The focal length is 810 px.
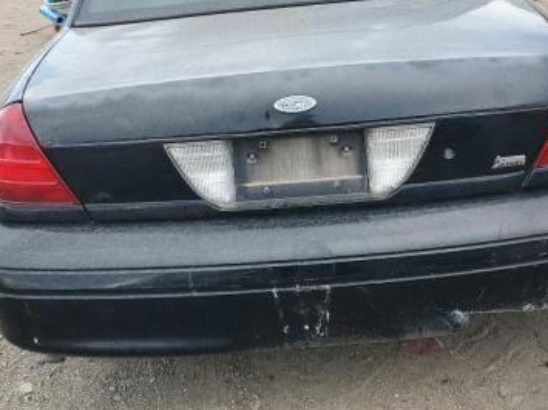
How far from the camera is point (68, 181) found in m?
2.27

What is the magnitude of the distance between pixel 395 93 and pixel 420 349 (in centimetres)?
110

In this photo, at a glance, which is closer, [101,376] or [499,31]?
[499,31]

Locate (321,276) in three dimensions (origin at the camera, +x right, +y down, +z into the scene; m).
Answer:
(0.13, 0.19, 2.16)

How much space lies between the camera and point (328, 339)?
7.48 ft

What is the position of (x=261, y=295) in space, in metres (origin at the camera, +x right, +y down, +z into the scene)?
(-0.03, 0.24, 2.19)

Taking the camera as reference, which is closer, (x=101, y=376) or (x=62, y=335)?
(x=62, y=335)

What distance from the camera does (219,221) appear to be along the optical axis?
7.35 feet

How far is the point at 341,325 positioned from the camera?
2254 mm

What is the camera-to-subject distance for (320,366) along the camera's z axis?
9.29 feet

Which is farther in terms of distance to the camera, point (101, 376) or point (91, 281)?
point (101, 376)

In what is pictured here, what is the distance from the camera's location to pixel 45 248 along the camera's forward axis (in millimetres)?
2299

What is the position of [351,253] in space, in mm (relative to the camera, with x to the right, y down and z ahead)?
(204, 127, 2148)

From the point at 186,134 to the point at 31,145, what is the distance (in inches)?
18.1

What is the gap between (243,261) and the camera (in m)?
2.17

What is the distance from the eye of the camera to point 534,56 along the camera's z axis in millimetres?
2209

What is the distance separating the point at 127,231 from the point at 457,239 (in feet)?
2.97

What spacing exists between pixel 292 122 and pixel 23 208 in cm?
84

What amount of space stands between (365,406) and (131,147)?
113cm

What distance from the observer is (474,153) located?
2.17 metres

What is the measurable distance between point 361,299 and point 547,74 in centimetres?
80
